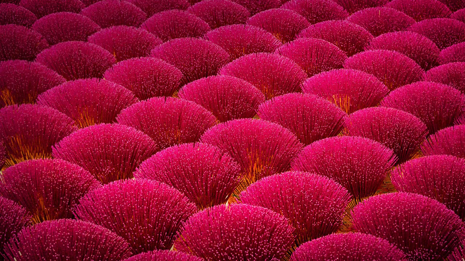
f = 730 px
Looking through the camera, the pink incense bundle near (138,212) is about 9.5 feet away.
